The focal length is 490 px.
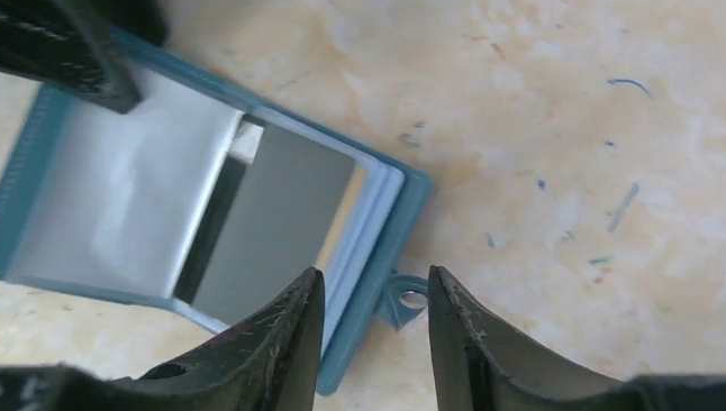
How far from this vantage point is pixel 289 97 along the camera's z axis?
21.5 centimetres

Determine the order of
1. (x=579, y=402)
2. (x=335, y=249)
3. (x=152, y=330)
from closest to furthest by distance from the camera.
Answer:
1. (x=579, y=402)
2. (x=335, y=249)
3. (x=152, y=330)

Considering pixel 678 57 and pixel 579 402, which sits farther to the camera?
pixel 678 57

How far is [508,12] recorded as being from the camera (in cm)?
20.8

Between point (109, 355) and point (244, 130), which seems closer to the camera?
point (244, 130)

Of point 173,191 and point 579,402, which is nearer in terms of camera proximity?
point 579,402

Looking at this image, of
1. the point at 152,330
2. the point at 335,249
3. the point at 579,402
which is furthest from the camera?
the point at 152,330

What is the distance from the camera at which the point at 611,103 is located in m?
0.209

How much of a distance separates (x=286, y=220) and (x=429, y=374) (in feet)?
0.319

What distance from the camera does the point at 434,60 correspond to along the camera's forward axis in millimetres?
211

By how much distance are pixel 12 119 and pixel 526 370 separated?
242 millimetres

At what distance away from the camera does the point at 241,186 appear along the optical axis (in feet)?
0.678

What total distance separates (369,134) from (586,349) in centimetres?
14.0

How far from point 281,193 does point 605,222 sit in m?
0.143

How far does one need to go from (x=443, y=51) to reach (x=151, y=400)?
7.71 inches

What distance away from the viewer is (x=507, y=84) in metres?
0.210

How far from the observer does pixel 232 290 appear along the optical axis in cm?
20.7

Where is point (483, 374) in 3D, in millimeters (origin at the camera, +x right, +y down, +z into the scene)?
(18, 25, 71)

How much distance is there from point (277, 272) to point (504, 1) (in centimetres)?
15.1

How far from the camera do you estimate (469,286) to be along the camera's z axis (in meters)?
0.218

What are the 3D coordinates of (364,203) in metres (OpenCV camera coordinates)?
(0.001, -0.001, 0.194)

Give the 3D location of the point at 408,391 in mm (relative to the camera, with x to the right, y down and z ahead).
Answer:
(21, 86, 223)

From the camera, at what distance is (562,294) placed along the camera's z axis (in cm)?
21.6
